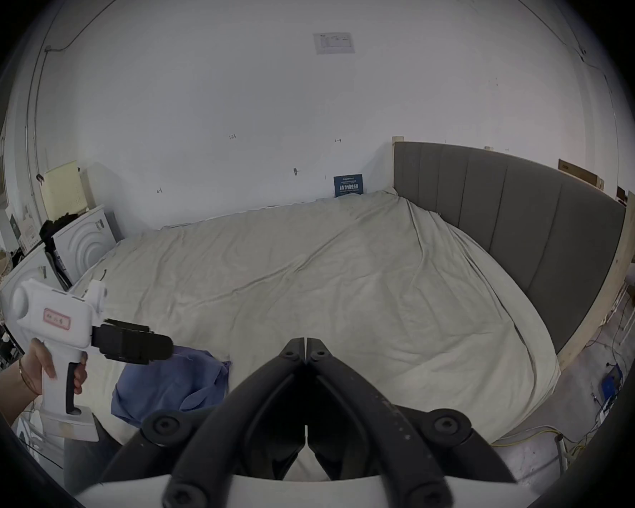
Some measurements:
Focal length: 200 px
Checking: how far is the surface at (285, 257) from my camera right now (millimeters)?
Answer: 611 millimeters
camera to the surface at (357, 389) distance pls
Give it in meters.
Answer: 0.063 meters
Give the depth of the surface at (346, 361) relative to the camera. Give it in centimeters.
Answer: 31.4 centimeters
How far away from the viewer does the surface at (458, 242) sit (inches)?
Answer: 20.0 inches
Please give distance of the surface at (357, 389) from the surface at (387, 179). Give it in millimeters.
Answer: 1300 millimeters
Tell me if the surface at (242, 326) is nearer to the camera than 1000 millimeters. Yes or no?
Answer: yes
